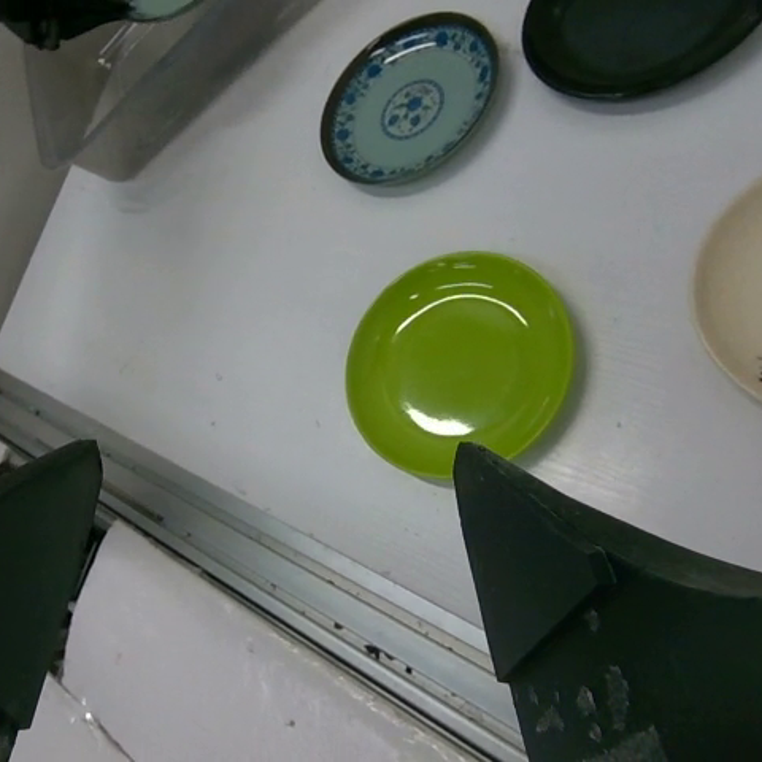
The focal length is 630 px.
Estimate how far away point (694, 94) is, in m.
0.372
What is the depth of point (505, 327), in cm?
39.5
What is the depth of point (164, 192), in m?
0.655
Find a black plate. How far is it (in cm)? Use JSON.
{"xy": [632, 40], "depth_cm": 39.9}
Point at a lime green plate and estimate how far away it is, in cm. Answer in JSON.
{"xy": [461, 364], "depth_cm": 40.6}
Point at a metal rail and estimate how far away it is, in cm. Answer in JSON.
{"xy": [253, 550], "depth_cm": 46.8}
